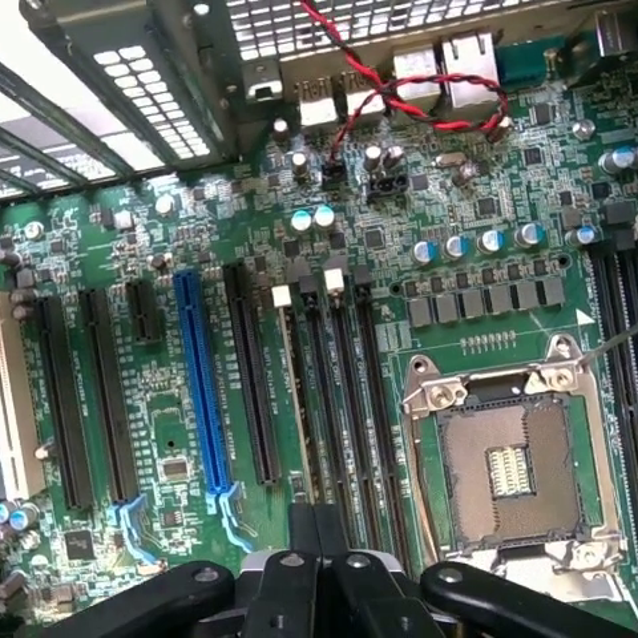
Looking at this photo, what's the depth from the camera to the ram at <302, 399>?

Approx. 21.4 centimetres.

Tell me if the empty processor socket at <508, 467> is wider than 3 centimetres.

Yes.

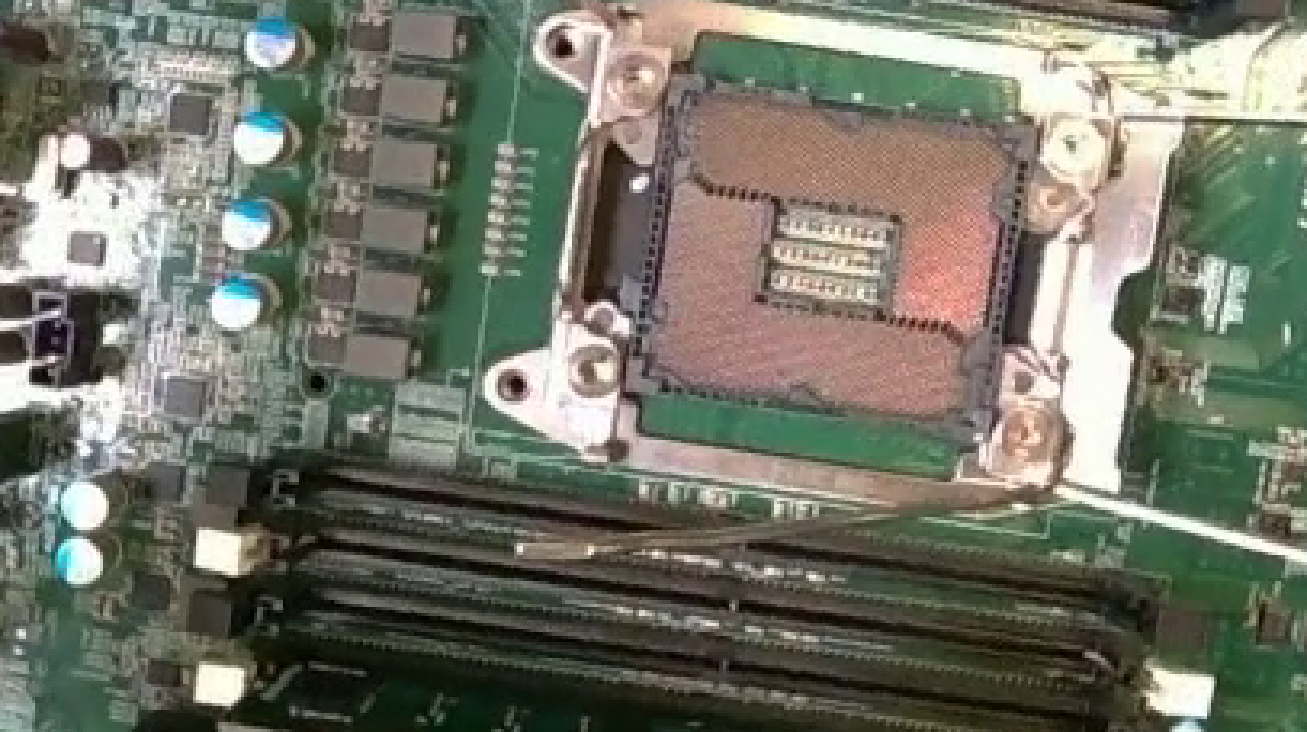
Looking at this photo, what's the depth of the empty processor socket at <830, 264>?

Approx. 20.5 centimetres.

